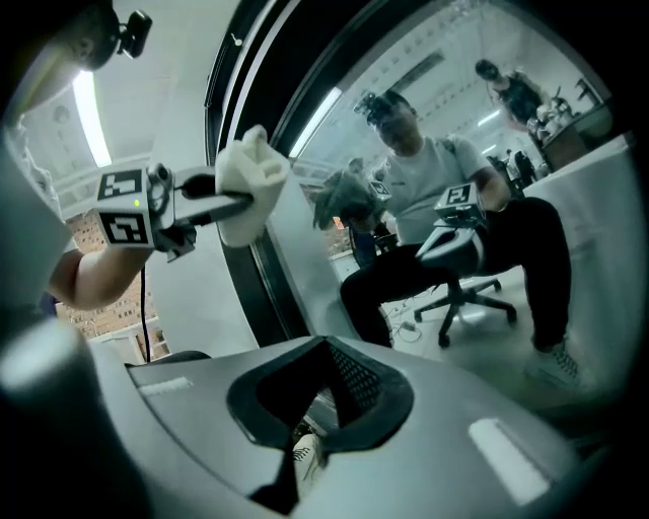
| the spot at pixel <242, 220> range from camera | 22.4 centimetres. |
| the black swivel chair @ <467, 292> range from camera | 67.4 centimetres. |
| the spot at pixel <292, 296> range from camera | 58.2 centimetres. |
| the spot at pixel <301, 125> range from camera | 28.0 centimetres. |
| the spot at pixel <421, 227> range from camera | 51.1 centimetres. |
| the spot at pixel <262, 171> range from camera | 15.8 centimetres. |
